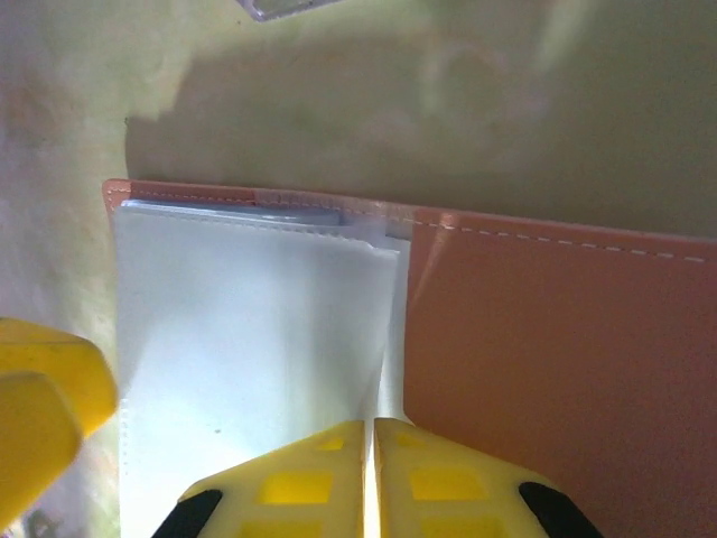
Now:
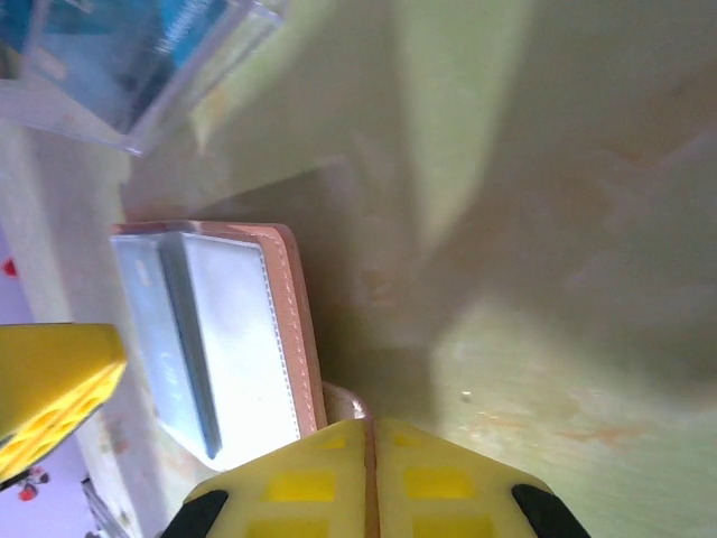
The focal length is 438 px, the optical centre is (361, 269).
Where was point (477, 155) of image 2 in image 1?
out of view
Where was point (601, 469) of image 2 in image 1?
out of view
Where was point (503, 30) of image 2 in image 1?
out of view
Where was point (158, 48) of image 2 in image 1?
out of view
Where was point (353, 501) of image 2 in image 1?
on the gripper
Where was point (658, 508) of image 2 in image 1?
out of view
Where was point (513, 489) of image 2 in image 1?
on the gripper
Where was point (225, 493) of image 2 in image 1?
on the gripper
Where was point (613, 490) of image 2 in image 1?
out of view
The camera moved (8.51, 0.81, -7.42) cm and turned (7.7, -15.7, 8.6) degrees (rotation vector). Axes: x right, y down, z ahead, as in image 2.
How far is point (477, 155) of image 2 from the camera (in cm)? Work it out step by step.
Match in image 1: out of view, so can't triangulate
Estimated depth ~ 7.7 cm
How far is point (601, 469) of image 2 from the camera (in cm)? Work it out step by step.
Match in image 1: out of view, so can't triangulate
Estimated depth ~ 7.7 cm
